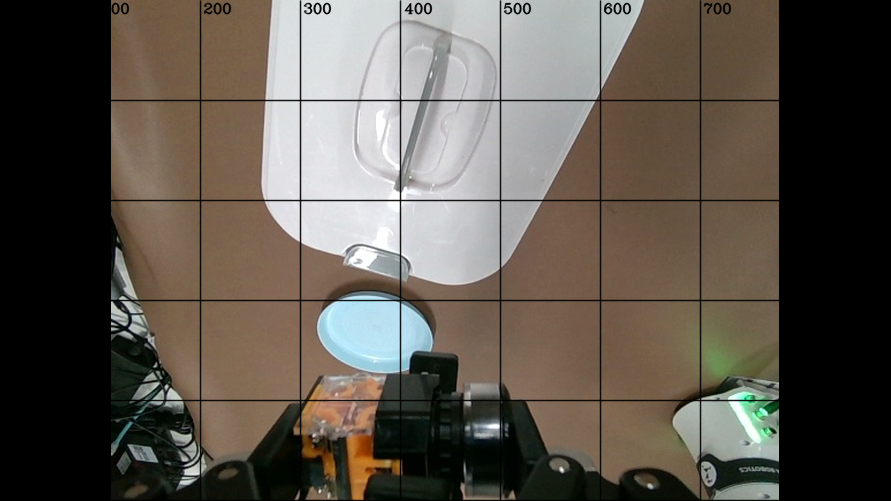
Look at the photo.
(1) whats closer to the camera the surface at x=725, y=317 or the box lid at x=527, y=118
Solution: the box lid at x=527, y=118
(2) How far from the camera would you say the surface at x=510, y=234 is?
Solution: roughly 40.3 cm
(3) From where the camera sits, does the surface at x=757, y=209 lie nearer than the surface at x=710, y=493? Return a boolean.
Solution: true
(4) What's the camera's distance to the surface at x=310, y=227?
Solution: roughly 40.8 cm
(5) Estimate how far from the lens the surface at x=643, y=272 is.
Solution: roughly 61.1 cm
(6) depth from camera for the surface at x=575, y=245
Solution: roughly 59.1 cm
